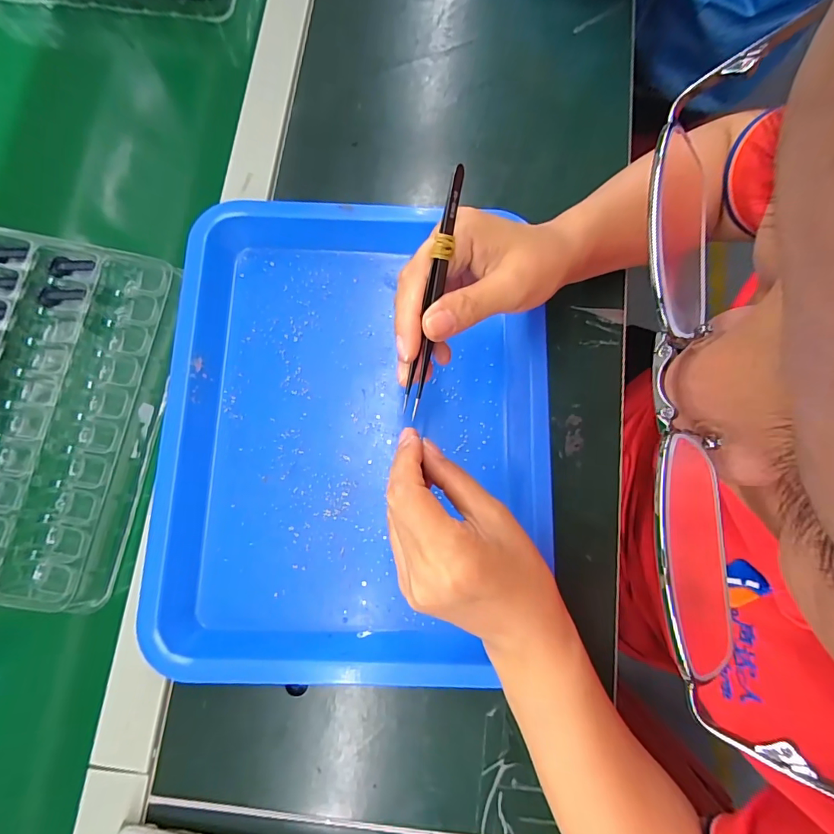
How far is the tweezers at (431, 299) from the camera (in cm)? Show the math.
Edges: (460, 163), (408, 417)
Physical span parallel to the image plane ≈ 13.5 cm
Apparent span = √((460 - 408)² + (417 - 163)²) = 259 px
Focal length ≈ 450 px
Depth = focal length · physical span / apparent span = 450 · 13.5 / 259 = 23.5 cm
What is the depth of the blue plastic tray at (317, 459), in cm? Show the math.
Edges: (344, 204), (344, 684)
Physical span parallel to the image plane ≈ 34.6 cm
Apparent span = 684 - 204 = 480 px
Depth = focal length · physical span / apparent span = 450 · 34.6 / 480 = 32.4 cm
